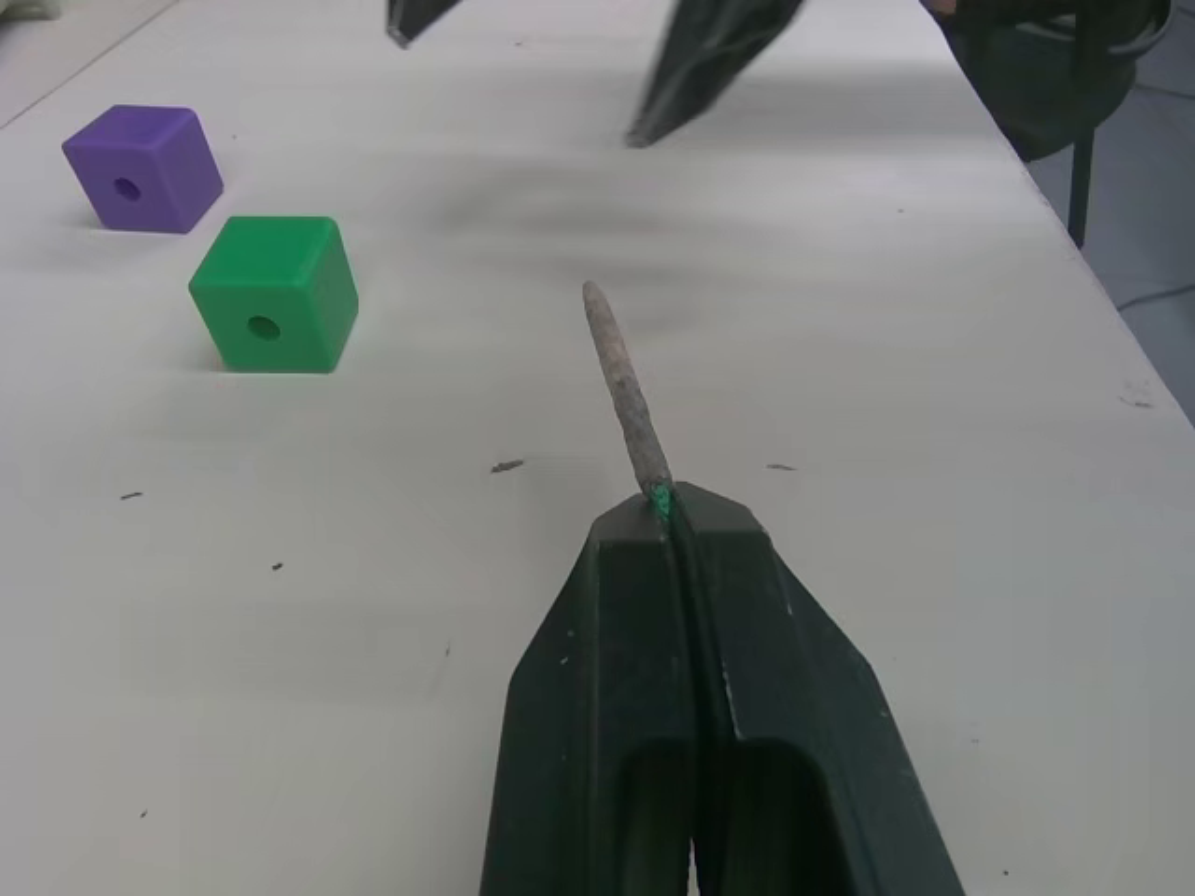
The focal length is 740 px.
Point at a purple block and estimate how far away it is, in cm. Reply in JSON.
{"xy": [142, 163], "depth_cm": 21.4}
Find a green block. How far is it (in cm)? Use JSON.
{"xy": [271, 288], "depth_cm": 17.0}
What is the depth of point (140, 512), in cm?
15.8
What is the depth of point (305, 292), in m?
0.17
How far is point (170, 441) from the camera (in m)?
0.17
